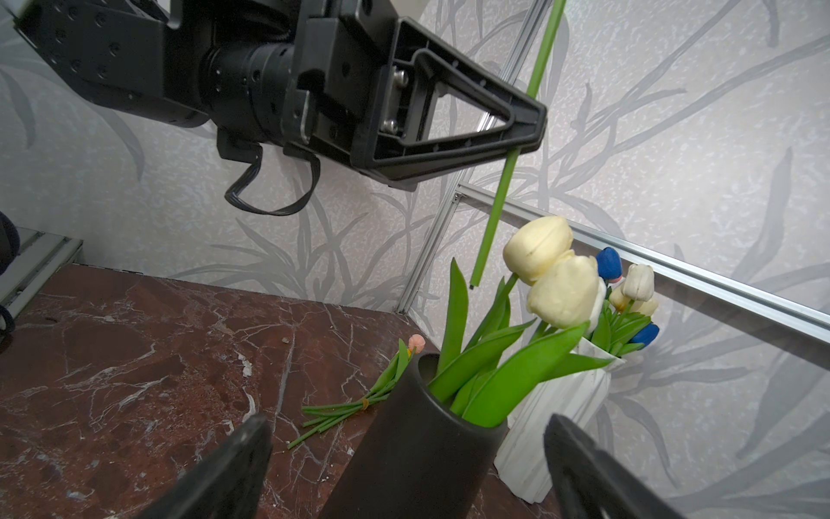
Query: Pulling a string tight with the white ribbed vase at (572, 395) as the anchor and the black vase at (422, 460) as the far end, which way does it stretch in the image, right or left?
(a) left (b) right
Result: a
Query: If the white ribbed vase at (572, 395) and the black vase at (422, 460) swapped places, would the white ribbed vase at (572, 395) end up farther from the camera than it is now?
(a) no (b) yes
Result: a
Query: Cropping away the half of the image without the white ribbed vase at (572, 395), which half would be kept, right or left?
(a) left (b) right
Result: b
